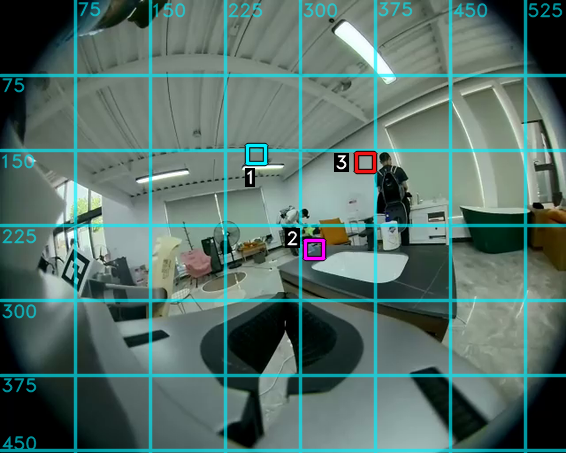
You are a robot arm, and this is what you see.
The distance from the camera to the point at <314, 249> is three hundred forty-nine centimetres.
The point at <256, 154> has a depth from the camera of two hundred ninety-three centimetres.
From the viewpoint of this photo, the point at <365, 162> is two hundred sixty-three centimetres away.
